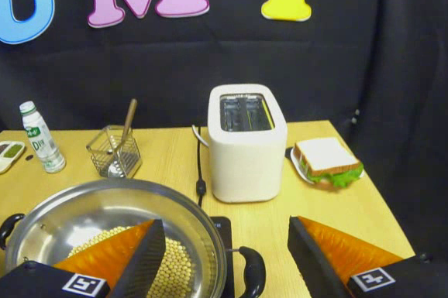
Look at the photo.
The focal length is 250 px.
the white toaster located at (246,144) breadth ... 0.11 metres.
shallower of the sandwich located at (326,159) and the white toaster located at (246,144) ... The white toaster.
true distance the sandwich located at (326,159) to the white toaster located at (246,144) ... 0.19 metres.
